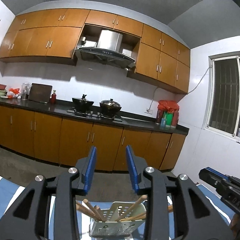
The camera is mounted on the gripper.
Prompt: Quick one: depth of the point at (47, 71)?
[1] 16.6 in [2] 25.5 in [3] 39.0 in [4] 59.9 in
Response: [4] 59.9 in

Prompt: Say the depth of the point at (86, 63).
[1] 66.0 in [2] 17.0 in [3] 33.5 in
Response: [1] 66.0 in

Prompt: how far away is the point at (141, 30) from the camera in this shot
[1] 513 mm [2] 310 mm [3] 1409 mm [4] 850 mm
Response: [3] 1409 mm

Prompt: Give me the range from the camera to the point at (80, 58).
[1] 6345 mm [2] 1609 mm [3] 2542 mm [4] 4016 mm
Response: [2] 1609 mm

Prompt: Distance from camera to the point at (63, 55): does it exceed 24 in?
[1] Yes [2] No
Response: [1] Yes

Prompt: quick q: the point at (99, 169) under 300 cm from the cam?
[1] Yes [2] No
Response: [1] Yes

